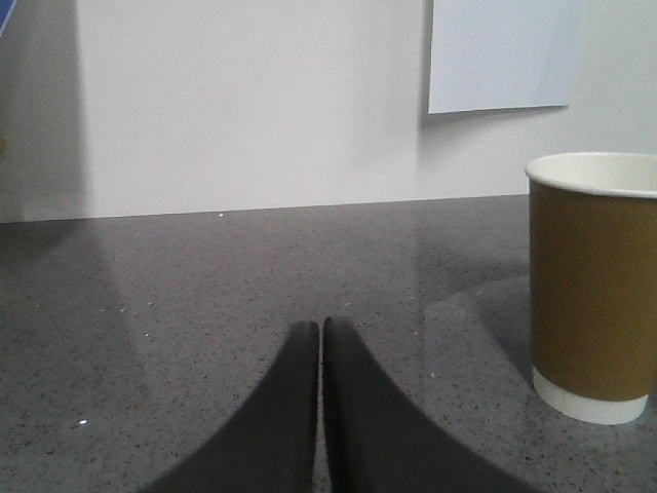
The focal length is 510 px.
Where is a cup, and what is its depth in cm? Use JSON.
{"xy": [590, 298], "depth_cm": 24.3}
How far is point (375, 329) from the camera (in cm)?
36.4
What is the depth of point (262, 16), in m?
0.611
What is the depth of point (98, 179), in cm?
66.7
